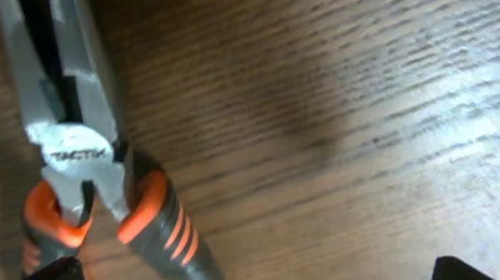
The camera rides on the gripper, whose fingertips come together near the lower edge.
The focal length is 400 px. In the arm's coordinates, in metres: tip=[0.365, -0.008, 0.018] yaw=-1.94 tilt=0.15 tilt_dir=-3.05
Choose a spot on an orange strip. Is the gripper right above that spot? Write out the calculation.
Orange strip: pixel (138, 219)
Spot straight below the gripper: (245, 195)
Error right in the picture ≈ -0.029 m
Error up in the picture ≈ 0.007 m, after correcting for the viewing angle (in raw pixels, the point is below the landing spot)
Picture right, in the arm's axes = (cos(yaw), sin(yaw)) = (cos(-1.94), sin(-1.94)) = (-0.361, -0.933)
Picture up, in the arm's axes = (-sin(yaw), cos(yaw)) = (0.933, -0.361)
Move = error right · picture right + error up · picture up = -0.029 · (-0.361, -0.933) + 0.007 · (0.933, -0.361) = (0.017, 0.025) m
Goal = tip + move = (0.365, -0.008) + (0.017, 0.025) = (0.382, 0.017) m
Distance to move = √(0.017² + 0.025²) = 0.030 m
Lined up (within 0.02 m)? 0.030 ≥ 0.02, so no
